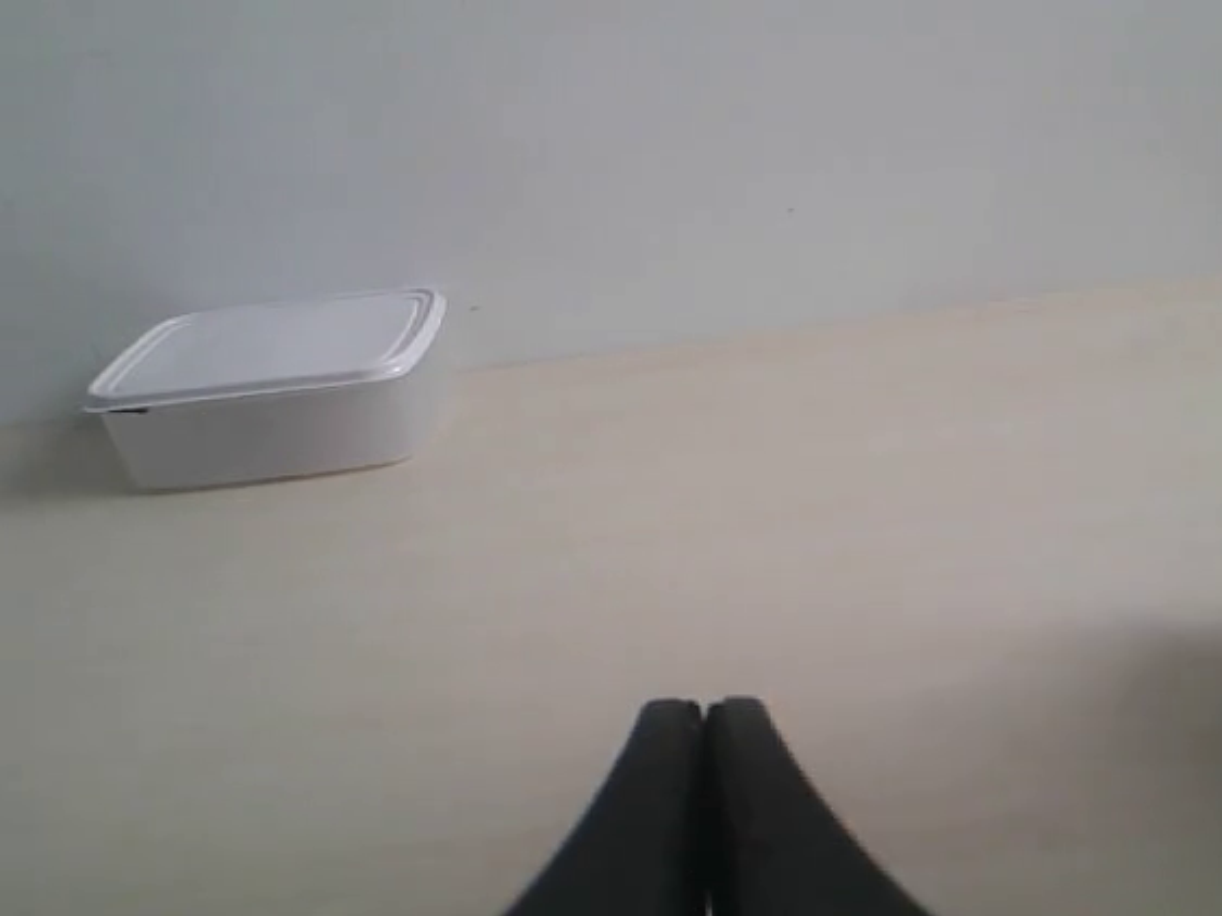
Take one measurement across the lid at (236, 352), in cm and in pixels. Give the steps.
Real size ≈ 18.8 cm
Endpoints: (107, 367), (435, 330)
Size in the image = √((435 - 107)² + (367 - 330)²) = 330 px
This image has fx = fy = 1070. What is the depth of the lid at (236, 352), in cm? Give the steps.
Depth = focal length × real size / size in the image = 1070 × 18.8 / 330 = 61.0 cm
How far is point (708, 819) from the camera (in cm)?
9.9
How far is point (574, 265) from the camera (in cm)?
69.2
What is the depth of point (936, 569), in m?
0.472
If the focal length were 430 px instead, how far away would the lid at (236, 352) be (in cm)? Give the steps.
Depth = focal length × real size / size in the image = 430 × 18.8 / 330 = 24.5 cm
